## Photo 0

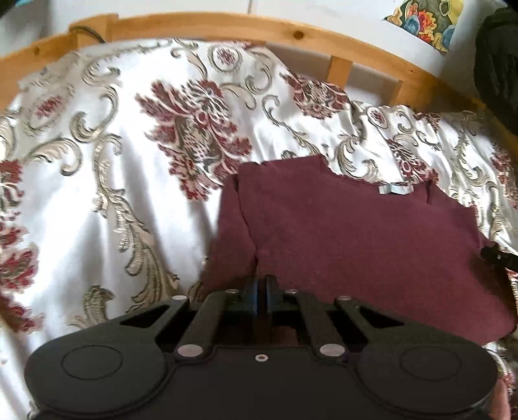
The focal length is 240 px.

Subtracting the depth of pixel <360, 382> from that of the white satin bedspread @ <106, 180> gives 0.126 m.
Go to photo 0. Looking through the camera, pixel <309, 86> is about 0.414 m away.
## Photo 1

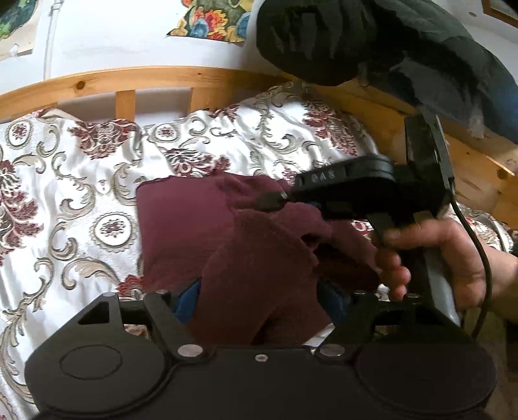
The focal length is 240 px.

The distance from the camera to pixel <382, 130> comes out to 0.534 m.
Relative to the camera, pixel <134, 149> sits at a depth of 0.379 m.
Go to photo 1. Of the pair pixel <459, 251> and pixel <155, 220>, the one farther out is pixel <155, 220>.
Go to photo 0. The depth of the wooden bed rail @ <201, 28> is 0.333 m.
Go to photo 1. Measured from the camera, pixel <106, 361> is 0.047 m away.
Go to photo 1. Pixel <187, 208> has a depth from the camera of 0.281 m.
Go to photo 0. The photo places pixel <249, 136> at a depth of 0.314 m.
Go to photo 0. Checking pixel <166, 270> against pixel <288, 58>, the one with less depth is pixel <166, 270>.
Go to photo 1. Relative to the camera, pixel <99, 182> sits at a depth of 0.314 m.
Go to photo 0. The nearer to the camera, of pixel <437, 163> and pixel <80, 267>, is pixel <80, 267>.
